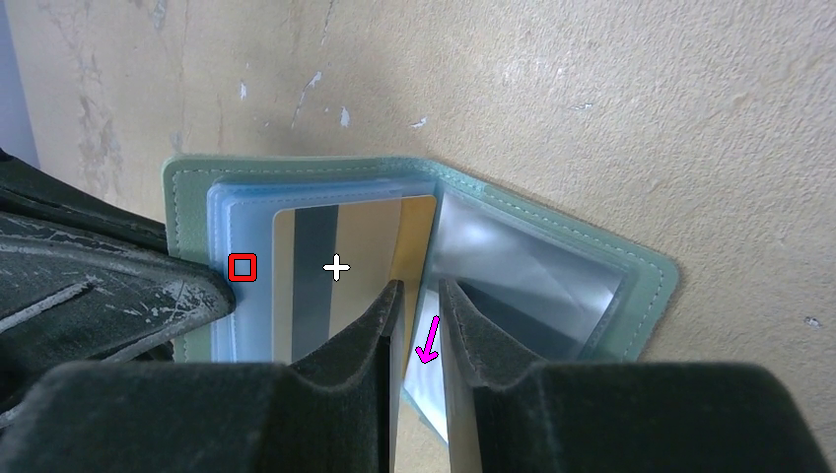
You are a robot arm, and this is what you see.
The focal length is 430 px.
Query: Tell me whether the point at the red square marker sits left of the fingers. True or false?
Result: True
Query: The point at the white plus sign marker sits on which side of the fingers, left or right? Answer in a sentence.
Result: The point at the white plus sign marker lies to the gripper's left.
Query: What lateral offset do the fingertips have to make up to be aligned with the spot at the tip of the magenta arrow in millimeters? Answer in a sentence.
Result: The arm's lateral step to align the jaws with the spot at the tip of the magenta arrow is 1 mm to the right.
